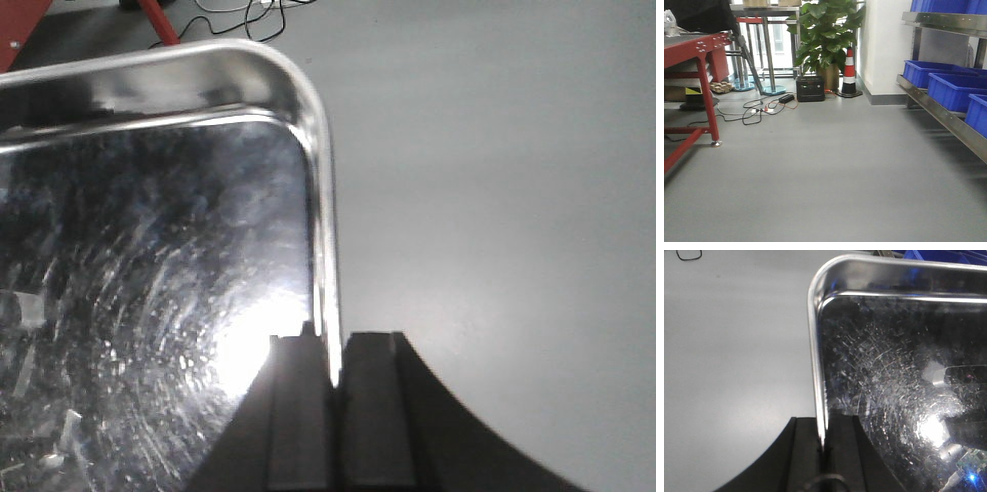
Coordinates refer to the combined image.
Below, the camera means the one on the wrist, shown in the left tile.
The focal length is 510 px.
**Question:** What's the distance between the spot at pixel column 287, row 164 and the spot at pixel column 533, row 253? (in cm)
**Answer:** 99.4 centimeters.

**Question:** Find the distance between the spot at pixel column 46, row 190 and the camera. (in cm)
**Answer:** 18.7 centimeters.

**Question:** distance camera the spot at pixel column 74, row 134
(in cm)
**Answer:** 20.1 centimeters.

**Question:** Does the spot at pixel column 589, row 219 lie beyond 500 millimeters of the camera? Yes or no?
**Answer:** Yes.

